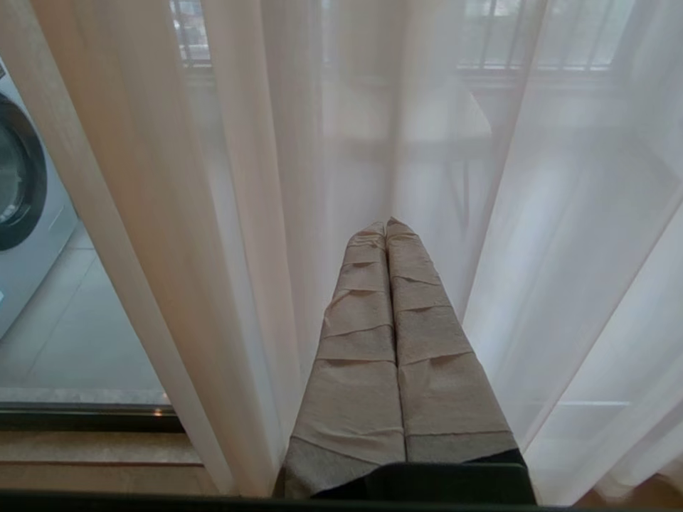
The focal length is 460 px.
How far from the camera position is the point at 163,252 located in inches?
19.76

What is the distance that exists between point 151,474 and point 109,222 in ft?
2.933

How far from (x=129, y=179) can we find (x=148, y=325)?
197 mm

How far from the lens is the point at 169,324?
1.850 ft

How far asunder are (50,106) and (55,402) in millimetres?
1146

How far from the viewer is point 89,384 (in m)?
1.310

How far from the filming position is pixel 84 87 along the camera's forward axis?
378 mm

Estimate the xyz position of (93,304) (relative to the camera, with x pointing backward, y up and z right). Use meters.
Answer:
(-1.497, -0.159, -0.804)

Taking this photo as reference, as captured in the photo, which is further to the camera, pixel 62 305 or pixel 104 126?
pixel 62 305

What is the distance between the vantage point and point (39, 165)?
4.719 feet

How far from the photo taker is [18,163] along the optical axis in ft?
4.537

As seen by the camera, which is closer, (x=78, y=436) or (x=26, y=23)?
(x=26, y=23)

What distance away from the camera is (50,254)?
1.548m

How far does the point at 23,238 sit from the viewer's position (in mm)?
1405

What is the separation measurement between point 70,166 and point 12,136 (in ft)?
3.984

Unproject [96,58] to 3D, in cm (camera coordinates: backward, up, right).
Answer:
(-37.2, 15.9, -19.7)

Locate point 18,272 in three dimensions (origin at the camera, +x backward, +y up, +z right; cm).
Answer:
(-139.8, -4.9, -98.0)

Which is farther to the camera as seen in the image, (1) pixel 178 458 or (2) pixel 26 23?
(1) pixel 178 458

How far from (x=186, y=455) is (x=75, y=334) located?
57.6 cm

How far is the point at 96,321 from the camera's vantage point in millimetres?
1455

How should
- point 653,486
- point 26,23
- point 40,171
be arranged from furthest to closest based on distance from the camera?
point 40,171
point 653,486
point 26,23

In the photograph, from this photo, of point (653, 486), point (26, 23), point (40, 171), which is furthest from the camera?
point (40, 171)

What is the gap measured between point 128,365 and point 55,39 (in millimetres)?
1186
